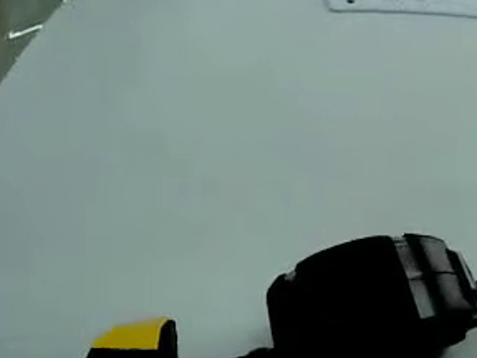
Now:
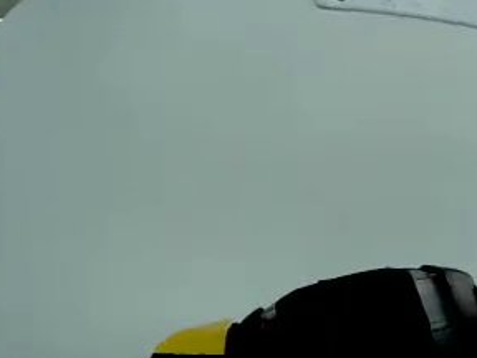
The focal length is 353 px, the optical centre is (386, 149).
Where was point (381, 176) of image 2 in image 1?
[398, 174]
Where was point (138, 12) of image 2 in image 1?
[156, 29]
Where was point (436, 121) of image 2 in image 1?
[449, 117]
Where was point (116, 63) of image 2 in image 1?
[140, 81]
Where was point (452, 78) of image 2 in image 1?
[465, 72]
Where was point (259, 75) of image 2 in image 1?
[278, 83]
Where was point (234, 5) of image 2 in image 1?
[249, 15]
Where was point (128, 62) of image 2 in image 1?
[151, 79]
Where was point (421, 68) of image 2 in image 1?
[434, 64]
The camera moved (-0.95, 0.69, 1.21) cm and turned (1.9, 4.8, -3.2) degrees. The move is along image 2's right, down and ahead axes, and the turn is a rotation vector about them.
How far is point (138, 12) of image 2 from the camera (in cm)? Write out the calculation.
In image 1: (156, 29)
Lens distortion: too large to triangulate
Estimated depth ~ 27.0 cm
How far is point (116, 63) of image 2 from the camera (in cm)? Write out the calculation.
In image 1: (140, 81)
Lens distortion: too large to triangulate
Estimated depth ~ 21.8 cm
